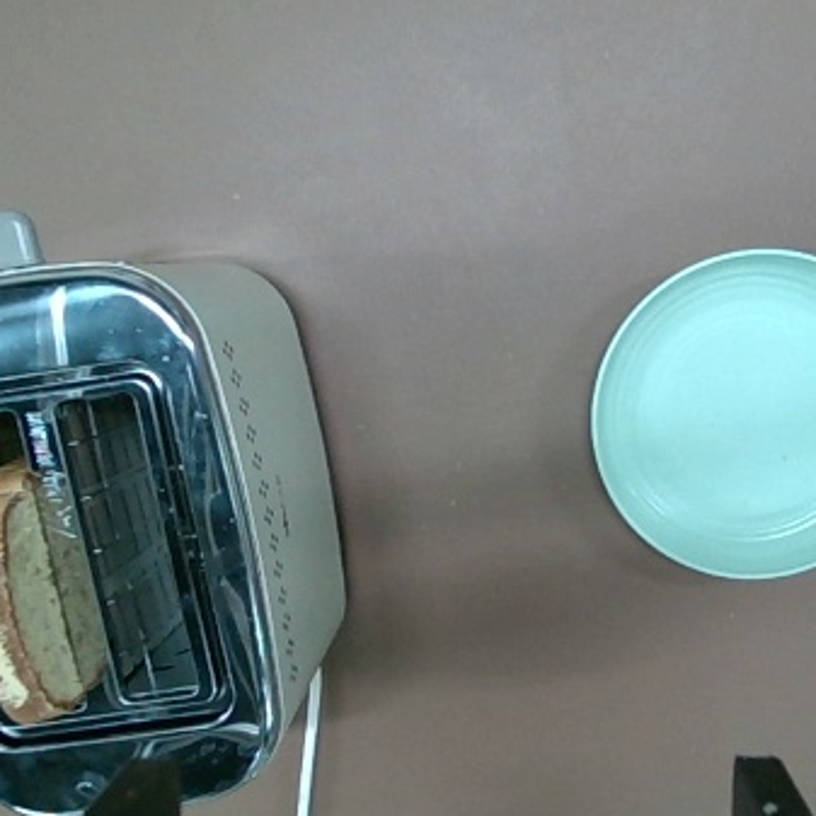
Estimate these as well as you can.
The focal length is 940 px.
### For someone looking through this camera's viewfinder, is the toaster on their left or right?
Left

### In a left-right flipped copy of this image, is the gripper to the right or left of the toaster?
Left

